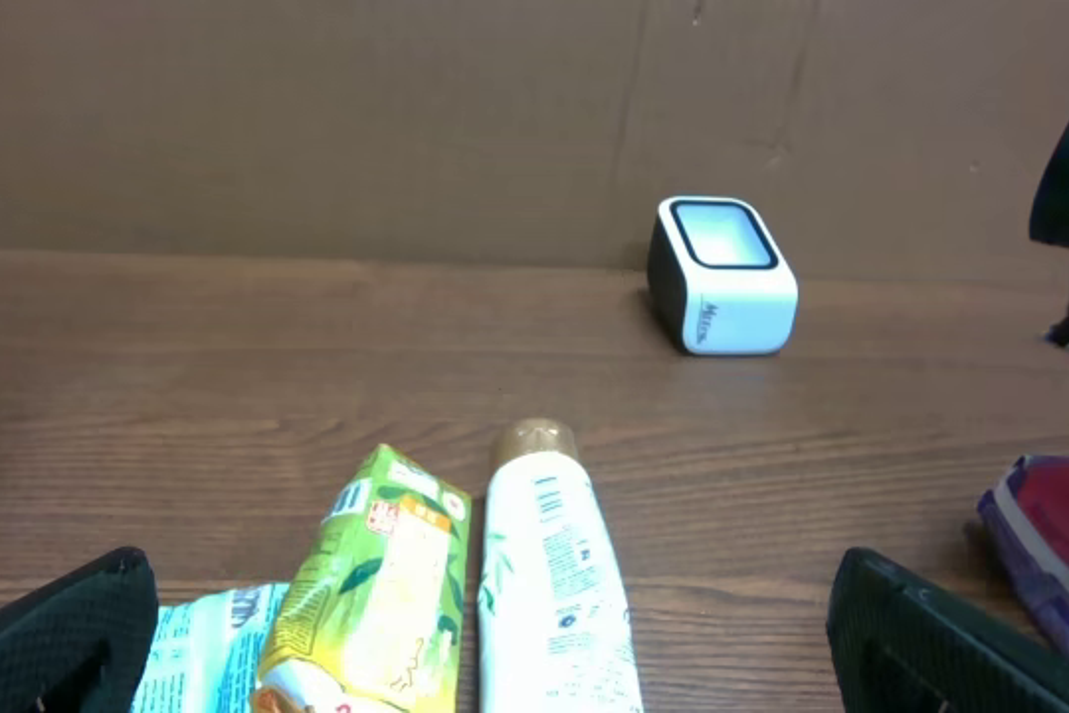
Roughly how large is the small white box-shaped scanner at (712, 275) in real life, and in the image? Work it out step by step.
Physical span ≈ 11.0 cm
Opposite edges: (648, 275), (792, 275)
Span in pixels = 792 − 648 = 144 px
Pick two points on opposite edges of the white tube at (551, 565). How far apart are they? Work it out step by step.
Physical span ≈ 5.7 cm
Opposite edges: (484, 568), (616, 564)
Span in pixels = √((616 − 484)² + (568 − 564)²) = 132 px
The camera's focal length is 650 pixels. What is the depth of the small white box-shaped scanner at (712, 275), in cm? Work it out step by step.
Depth = focal length × physical span ÷ span in pixels = 650 × 11.0 ÷ 144 = 49.7 cm
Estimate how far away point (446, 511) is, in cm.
28.3
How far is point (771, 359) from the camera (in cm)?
50.2
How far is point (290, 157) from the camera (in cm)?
58.1
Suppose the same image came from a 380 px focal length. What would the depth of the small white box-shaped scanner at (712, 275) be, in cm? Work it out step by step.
Depth = focal length × physical span ÷ span in pixels = 380 × 11.0 ÷ 144 = 29.0 cm
